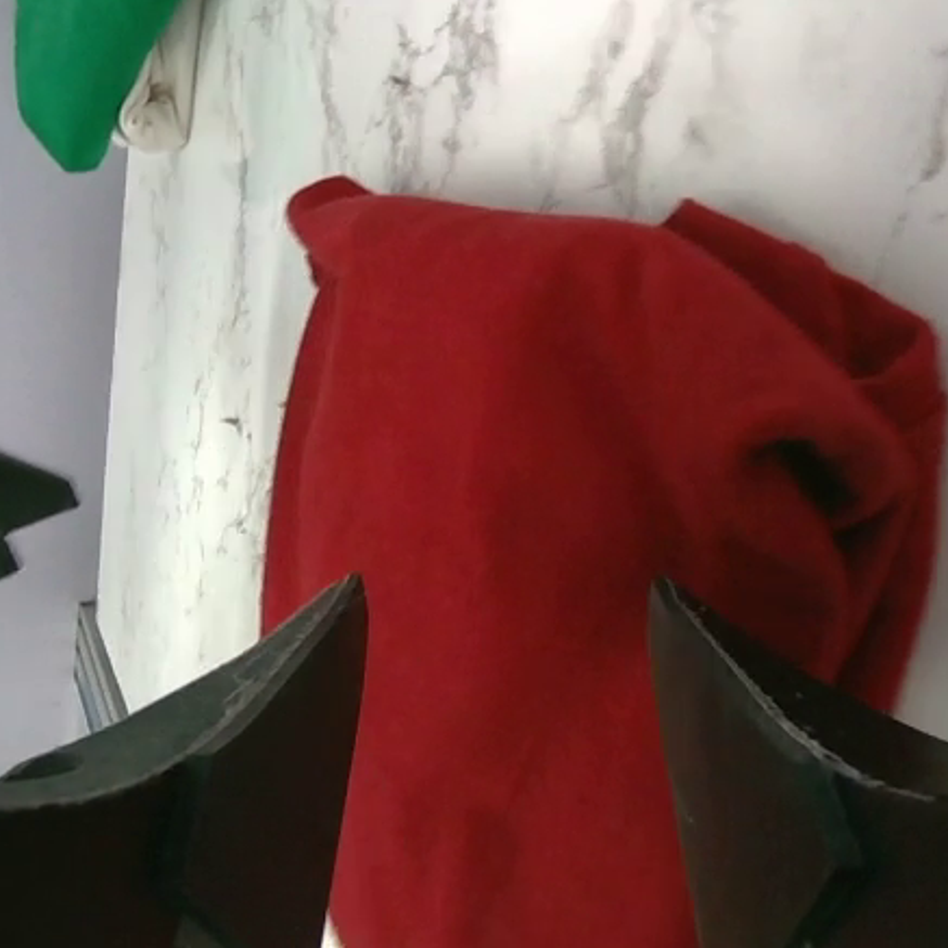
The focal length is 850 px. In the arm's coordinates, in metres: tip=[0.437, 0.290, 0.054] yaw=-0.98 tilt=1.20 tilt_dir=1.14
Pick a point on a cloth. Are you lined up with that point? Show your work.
Cloth: at (565, 506)
Going straight down, the gripper lands at: (563, 600)
Gap right in the picture ≈ 0.002 m
Gap up in the picture ≈ 0.018 m
Picture right, in the arm's axes = (cos(yaw), sin(yaw)) = (cos(-0.98), sin(-0.98)) = (0.557, -0.830)
Picture up, in the arm's axes = (-sin(yaw), cos(yaw)) = (0.830, 0.557)
Move = gap right · picture right + gap up · picture up = 0.002 · (0.557, -0.830) + 0.018 · (0.830, 0.557) = (0.016, 0.008) m
Goal = tip + move = (0.437, 0.290) + (0.016, 0.008) = (0.453, 0.298) m
Distance to move = √(0.016² + 0.008²) = 0.018 m
Lined up (within 0.02 m)? 0.018 < 0.02, so yes
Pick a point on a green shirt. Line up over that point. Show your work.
Green shirt: at (87, 40)
Going straight down, the gripper lands at: (563, 600)
Gap right in the picture ≈ -0.327 m
Gap up in the picture ≈ 0.258 m
Picture right, in the arm's axes = (cos(yaw), sin(yaw)) = (cos(-0.98), sin(-0.98)) = (0.557, -0.830)
Picture up, in the arm's axes = (-sin(yaw), cos(yaw)) = (0.830, 0.557)
Move = gap right · picture right + gap up · picture up = -0.327 · (0.557, -0.830) + 0.258 · (0.830, 0.557) = (0.032, 0.415) m
Goal = tip + move = (0.437, 0.290) + (0.032, 0.415) = (0.469, 0.705) m
Distance to move = √(0.032² + 0.415²) = 0.416 m
Already lined up (within 0.02 m)? 0.416 ≥ 0.02, so no
